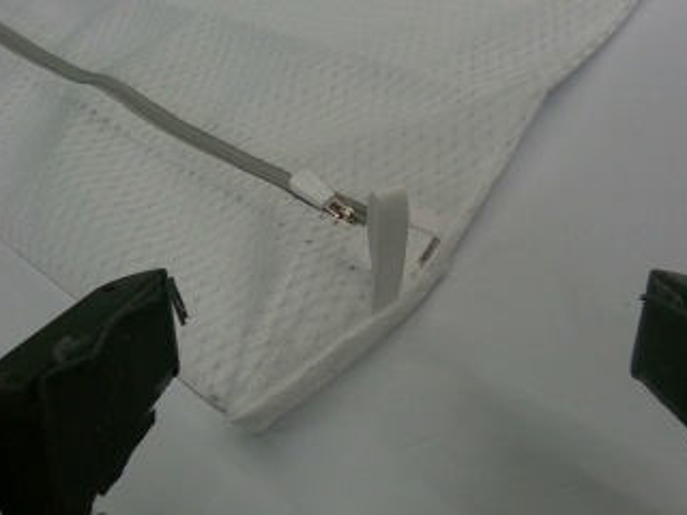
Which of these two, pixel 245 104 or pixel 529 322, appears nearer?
pixel 529 322

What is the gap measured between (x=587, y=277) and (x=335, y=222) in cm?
9.0

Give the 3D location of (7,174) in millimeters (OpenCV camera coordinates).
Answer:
(-157, -39, 223)

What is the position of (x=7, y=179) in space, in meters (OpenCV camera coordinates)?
(-0.156, -0.037, 0.222)

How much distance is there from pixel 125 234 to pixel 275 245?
0.065 m

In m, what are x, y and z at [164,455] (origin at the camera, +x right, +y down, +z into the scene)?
(-0.055, 0.061, 0.144)

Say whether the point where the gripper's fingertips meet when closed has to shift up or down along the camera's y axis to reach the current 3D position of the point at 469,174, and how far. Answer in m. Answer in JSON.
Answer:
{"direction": "up", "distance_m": 0.039}

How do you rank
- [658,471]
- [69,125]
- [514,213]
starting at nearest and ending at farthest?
[658,471] → [514,213] → [69,125]

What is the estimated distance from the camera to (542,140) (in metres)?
0.185

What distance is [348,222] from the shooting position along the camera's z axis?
0.580 ft

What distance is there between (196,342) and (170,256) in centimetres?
4.0

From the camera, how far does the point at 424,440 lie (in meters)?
0.137

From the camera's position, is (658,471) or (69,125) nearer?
(658,471)

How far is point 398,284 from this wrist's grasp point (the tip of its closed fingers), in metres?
0.044

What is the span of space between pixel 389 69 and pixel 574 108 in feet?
0.279

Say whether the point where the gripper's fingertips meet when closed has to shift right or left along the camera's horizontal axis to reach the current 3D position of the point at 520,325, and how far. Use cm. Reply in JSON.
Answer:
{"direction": "right", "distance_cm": 4.4}

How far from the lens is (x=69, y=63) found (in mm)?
266

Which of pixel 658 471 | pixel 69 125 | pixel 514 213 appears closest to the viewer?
pixel 658 471

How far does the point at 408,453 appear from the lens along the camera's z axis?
13.6 cm

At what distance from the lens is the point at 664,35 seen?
0.207 meters

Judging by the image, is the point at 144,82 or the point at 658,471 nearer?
the point at 658,471

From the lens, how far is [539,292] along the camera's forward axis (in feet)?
0.502

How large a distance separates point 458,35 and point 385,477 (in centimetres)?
20.3

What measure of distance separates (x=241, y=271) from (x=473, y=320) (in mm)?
85

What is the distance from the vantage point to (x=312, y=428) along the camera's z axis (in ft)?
0.470

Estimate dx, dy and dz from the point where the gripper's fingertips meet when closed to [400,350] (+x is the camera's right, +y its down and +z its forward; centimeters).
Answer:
(0.5, 2.4, 4.0)

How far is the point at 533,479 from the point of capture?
12.7 cm
